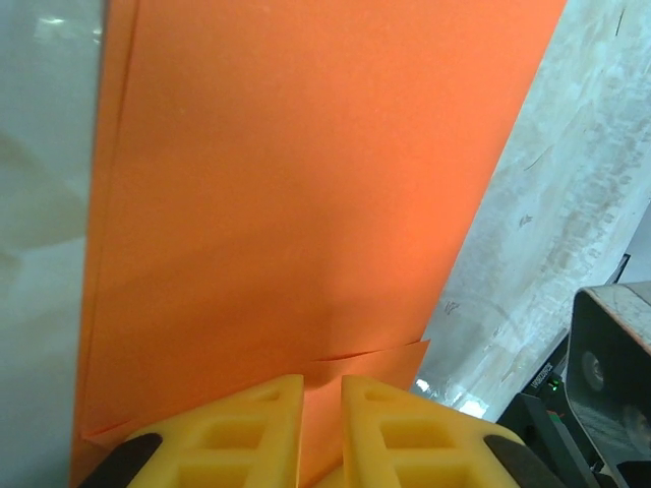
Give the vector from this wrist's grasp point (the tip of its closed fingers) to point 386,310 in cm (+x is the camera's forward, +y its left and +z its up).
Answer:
(1.0, -1.6, 1.8)

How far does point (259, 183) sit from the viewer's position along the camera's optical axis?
0.200ft

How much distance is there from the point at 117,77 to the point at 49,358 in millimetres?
36

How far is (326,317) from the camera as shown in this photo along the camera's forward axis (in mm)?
87

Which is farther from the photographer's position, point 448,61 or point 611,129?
point 611,129

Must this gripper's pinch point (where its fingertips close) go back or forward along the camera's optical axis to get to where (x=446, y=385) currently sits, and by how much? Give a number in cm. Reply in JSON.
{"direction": "forward", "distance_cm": 8.8}

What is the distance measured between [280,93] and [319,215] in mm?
23

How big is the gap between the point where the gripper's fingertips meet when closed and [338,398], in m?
0.013

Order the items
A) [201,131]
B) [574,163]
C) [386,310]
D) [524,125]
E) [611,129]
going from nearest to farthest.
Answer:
[201,131], [386,310], [524,125], [574,163], [611,129]

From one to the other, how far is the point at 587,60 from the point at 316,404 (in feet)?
0.482

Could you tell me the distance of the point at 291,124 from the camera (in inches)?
2.38

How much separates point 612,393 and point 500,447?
2.00 inches

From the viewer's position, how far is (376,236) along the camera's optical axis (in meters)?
0.088

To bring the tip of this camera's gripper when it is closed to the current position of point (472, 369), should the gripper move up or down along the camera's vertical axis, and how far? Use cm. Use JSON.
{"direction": "down", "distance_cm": 2.8}

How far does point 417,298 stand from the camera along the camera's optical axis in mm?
114

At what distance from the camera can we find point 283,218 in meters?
0.067

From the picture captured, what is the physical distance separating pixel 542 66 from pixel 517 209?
54mm

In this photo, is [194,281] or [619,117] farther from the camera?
[619,117]

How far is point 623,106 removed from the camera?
0.656 feet

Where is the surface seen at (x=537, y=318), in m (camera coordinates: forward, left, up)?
(0.272, -0.150, -0.049)

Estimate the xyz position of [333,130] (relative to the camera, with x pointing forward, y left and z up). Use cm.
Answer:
(6.7, -0.2, 1.9)

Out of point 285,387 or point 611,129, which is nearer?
point 285,387

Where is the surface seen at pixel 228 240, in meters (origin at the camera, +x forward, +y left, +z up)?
(0.061, 0.014, 0.001)

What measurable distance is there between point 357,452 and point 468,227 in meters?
0.079

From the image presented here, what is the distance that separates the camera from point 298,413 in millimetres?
75

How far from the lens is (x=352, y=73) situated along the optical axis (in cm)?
6.4

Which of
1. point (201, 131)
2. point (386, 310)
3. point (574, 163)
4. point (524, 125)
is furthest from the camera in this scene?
point (574, 163)
